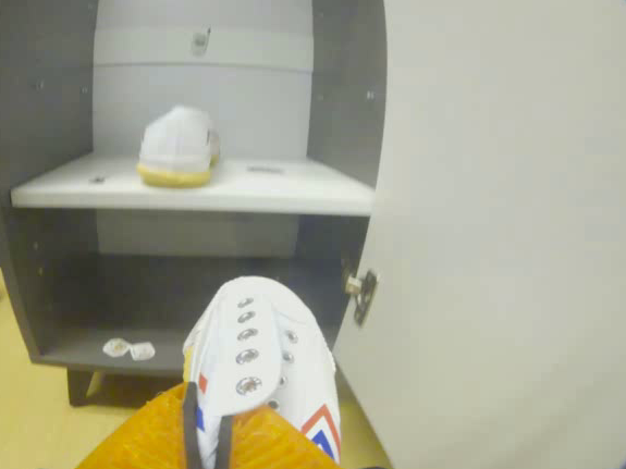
What distance is the grey shoe cabinet at <49, 113> from the camera at, in mm? Return JSON.
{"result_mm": 286}

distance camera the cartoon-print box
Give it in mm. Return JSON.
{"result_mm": null}

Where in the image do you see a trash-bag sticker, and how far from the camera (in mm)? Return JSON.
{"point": null, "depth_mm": null}

Along the viewing direction, how far away is the hinge, in mm? Return JSON.
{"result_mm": 350}

